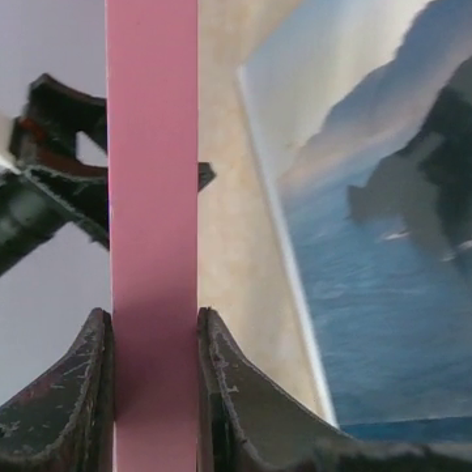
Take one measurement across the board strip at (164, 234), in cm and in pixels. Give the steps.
Real size: about 1.8 cm
Endpoints: (110, 234), (196, 234)
Apparent size = 196 - 110 = 86 px
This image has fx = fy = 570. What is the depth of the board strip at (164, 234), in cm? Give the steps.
Depth = focal length * real size / apparent size = 570 * 1.8 / 86 = 11.9 cm
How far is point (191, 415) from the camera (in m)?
0.079
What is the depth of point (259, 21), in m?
0.579
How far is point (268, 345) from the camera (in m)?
0.614
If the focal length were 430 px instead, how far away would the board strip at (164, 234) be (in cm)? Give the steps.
Depth = focal length * real size / apparent size = 430 * 1.8 / 86 = 9.0 cm
